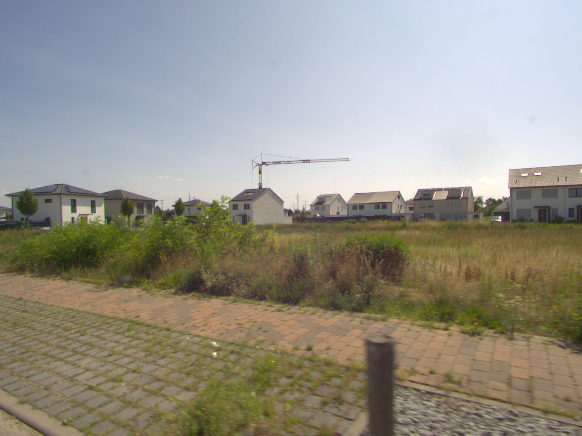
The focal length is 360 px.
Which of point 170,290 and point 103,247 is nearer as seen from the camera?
point 170,290

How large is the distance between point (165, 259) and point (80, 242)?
414 cm

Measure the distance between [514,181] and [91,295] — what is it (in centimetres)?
6487

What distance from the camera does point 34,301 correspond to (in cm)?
684

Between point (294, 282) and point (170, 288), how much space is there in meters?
2.85

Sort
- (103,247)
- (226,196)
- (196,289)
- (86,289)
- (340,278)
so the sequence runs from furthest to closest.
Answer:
(103,247)
(226,196)
(86,289)
(196,289)
(340,278)

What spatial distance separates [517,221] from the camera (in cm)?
5507

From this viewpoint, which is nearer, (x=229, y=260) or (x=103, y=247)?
(x=229, y=260)

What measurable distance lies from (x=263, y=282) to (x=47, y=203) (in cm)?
6859

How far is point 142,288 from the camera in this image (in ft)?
25.0

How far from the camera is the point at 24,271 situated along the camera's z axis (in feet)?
34.8

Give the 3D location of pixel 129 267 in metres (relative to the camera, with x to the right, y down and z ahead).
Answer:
(-3.81, 1.14, 8.60)

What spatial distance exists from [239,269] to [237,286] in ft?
1.43

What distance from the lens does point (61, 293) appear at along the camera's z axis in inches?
296

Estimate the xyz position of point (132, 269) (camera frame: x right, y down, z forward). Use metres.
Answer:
(-3.74, 1.17, 8.59)

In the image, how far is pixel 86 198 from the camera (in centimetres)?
6518

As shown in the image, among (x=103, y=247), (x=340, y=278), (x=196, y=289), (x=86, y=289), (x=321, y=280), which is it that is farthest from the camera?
(x=103, y=247)

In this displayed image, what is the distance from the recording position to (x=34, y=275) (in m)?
9.92

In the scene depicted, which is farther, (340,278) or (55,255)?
(55,255)

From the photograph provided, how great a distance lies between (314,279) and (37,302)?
5.12m

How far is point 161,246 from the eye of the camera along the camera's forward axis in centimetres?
889

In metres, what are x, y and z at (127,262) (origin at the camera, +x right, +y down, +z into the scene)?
(-4.19, 1.10, 9.34)

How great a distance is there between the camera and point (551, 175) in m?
56.2
